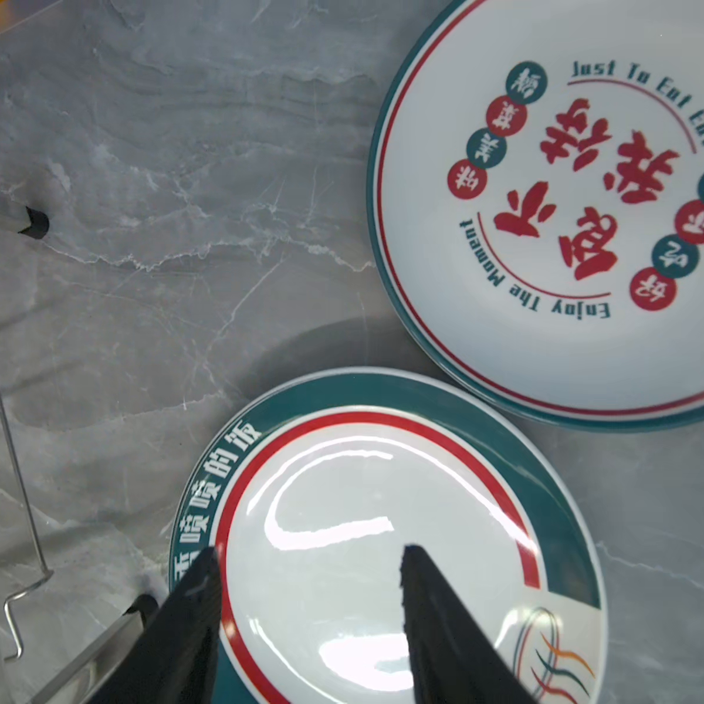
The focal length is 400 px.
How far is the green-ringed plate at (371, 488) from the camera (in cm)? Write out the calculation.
Actual span ~ 19.2 cm
Edge pixels: (172, 535), (589, 535)
Span in pixels = 589 - 172 = 417 px
Distance = focal length * actual span / span in pixels = 400 * 19.2 / 417 = 18.4 cm
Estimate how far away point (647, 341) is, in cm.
17.8
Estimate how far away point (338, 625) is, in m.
0.205
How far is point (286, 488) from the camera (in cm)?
20.7
